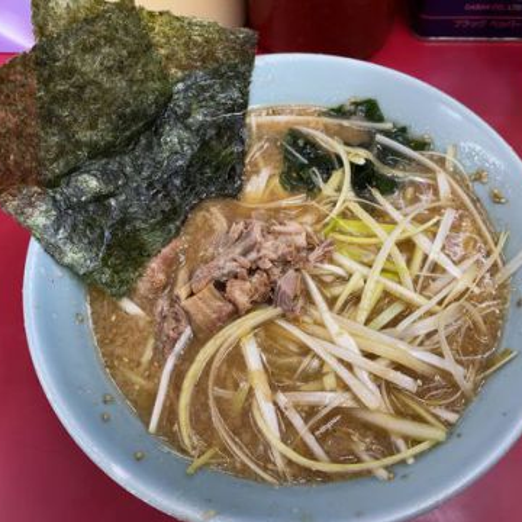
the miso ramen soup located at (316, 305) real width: 15.6 cm
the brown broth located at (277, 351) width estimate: 15.7 cm
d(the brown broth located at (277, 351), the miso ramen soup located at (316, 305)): 2.4 cm
